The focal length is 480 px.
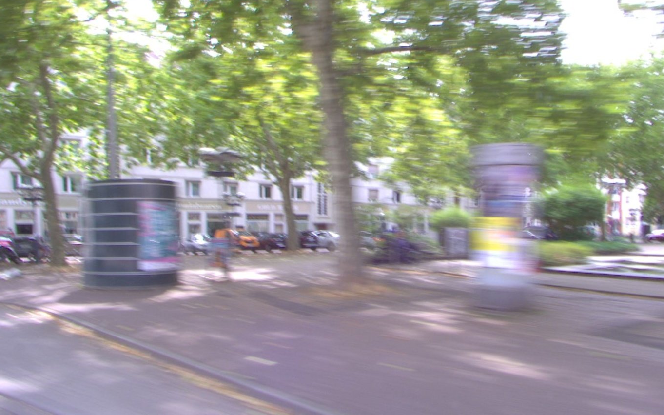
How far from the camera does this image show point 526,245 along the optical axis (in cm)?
791

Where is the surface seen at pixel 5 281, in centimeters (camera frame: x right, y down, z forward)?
(-1052, 234, 1631)

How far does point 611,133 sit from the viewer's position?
11754 mm

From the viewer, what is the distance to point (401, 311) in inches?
329

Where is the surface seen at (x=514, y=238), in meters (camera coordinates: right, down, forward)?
(3.09, 0.50, 7.87)

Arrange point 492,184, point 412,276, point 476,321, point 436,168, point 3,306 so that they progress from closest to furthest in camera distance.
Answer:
point 476,321, point 492,184, point 3,306, point 412,276, point 436,168

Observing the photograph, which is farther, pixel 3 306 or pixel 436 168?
pixel 436 168

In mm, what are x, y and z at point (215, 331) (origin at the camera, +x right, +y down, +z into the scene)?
(-1783, 1844, 7419)

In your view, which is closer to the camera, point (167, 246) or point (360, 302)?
point (360, 302)

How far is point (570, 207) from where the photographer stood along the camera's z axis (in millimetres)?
23591

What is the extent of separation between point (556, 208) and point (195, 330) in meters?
21.9

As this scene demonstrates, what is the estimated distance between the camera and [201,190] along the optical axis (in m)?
50.5

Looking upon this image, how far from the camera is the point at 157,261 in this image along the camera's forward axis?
12796 millimetres

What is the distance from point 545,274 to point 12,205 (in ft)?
145

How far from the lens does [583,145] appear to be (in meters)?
13.3

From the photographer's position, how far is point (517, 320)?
7439 mm

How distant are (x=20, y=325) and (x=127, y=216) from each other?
396 centimetres

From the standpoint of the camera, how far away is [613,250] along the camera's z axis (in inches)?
877

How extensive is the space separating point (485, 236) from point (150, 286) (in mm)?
8773

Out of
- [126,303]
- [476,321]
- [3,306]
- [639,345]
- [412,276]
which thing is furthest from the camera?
[412,276]

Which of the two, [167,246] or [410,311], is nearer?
[410,311]

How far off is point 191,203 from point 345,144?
4143cm

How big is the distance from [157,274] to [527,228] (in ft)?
30.5
